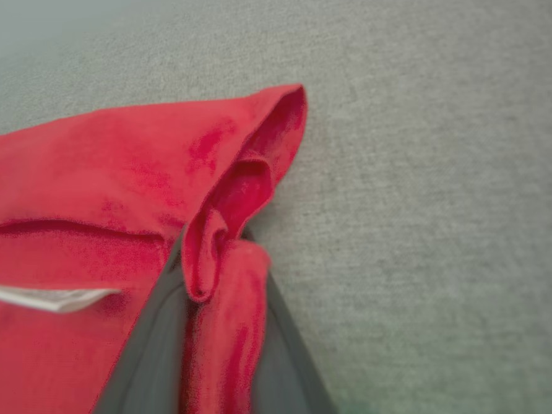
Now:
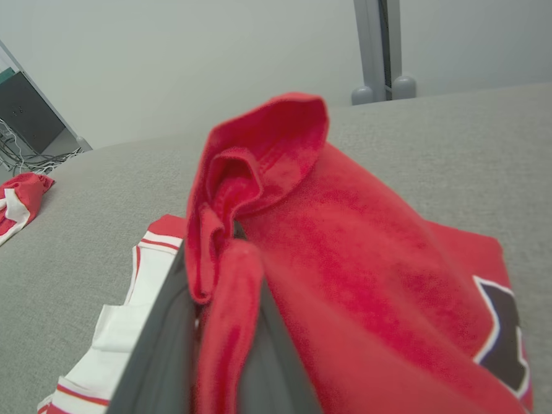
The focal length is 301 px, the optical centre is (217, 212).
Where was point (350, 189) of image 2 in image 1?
moved
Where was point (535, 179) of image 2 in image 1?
[274, 12]
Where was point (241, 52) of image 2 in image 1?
out of view
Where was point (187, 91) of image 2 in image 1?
[3, 29]
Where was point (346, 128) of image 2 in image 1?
[125, 14]
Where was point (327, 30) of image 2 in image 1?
out of view
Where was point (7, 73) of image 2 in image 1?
out of view
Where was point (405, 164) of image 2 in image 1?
[163, 28]
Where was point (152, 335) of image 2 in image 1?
on the gripper
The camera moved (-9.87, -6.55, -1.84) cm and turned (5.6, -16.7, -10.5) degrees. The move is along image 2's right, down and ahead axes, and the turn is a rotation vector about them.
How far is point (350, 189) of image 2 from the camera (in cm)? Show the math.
In image 1: it moved, so can't triangulate
Depth ~ 12.7 cm
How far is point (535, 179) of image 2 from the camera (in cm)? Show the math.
In image 1: (274, 12)
Lens distortion: too large to triangulate
Depth ~ 17.8 cm
